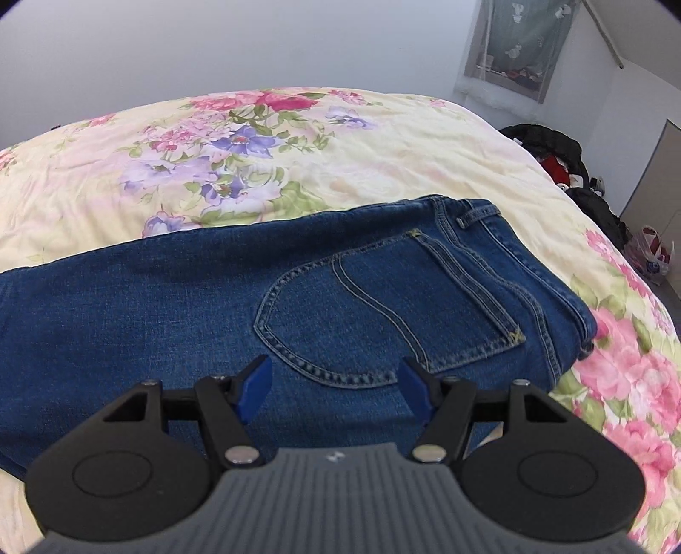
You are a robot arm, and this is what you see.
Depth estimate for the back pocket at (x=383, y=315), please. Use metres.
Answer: About 0.231 metres.
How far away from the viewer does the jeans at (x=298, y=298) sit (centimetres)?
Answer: Around 24.5 centimetres.
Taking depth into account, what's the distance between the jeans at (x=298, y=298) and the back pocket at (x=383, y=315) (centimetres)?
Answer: I'd say 6.6 centimetres.
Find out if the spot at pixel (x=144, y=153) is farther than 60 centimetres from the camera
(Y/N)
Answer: N
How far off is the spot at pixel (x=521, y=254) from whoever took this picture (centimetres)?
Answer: Somewhere near 26.9 centimetres.
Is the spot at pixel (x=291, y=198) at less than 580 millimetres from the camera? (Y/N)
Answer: Y
